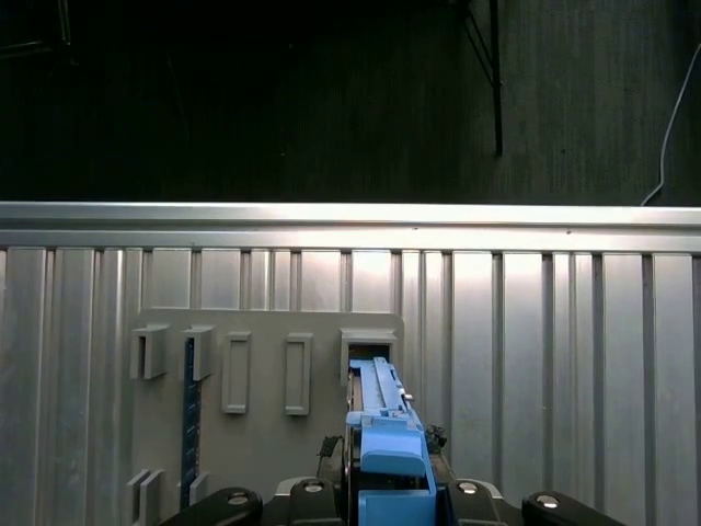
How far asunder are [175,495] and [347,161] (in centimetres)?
92.8

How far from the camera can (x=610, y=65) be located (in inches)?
44.08

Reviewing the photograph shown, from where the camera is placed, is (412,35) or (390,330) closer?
(390,330)

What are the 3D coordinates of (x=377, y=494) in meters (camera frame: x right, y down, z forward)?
(0.007, 0.061, 0.115)

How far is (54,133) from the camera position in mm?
1156

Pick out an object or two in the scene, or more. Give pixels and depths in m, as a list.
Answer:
- blue rail (383, 439): 0.127 m

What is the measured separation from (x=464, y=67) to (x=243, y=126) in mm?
601

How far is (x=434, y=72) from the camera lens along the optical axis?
1129 millimetres

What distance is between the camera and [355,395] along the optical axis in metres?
0.20

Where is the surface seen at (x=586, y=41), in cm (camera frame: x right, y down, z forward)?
(61.9, -59.4, 112.3)

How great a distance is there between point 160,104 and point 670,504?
4.195 feet

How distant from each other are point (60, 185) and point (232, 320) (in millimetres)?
1100

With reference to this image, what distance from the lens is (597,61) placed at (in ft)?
3.67

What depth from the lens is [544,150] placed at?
1.11 meters

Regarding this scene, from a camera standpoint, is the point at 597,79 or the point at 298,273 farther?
the point at 597,79

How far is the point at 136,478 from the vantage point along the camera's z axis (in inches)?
12.34

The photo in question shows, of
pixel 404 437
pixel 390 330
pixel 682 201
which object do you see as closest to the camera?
pixel 404 437

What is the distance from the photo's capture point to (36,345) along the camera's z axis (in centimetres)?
33.8
